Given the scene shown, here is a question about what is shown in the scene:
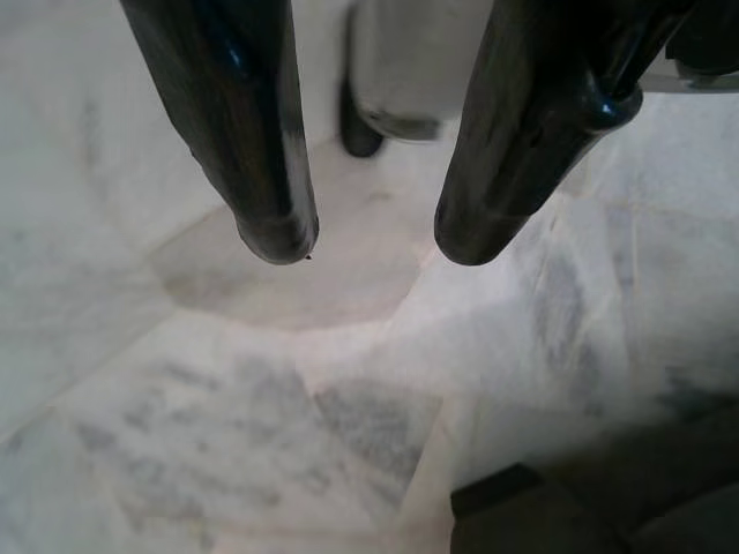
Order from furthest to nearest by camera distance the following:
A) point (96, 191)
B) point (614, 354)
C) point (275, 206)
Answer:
point (614, 354) → point (96, 191) → point (275, 206)

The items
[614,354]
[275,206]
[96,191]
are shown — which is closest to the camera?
[275,206]

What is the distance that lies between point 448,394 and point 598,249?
12.11 inches

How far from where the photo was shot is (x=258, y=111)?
0.058 metres

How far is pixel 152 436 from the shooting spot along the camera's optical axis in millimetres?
647

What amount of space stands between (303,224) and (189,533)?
749 millimetres

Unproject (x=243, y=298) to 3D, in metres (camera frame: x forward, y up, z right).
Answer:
(0.631, -0.031, -0.179)

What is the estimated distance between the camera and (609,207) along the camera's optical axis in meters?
0.663

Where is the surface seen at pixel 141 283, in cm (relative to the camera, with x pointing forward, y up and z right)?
(61.4, -0.9, -31.2)

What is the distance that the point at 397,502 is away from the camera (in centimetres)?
69.2

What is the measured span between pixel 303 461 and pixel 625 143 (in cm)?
65.6

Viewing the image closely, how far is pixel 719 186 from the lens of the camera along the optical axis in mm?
676

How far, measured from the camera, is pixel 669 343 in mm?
715

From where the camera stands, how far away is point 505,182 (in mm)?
71

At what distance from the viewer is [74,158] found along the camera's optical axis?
22.84 inches

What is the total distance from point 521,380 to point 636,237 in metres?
0.273

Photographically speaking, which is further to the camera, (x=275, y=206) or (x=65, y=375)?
(x=65, y=375)

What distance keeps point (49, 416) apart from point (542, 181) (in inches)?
30.10

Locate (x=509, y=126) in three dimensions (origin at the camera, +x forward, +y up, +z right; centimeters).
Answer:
(6.4, 2.1, 1.9)

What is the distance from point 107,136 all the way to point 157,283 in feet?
0.649

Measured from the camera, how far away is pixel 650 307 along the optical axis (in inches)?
27.44

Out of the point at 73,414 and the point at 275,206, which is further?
the point at 73,414
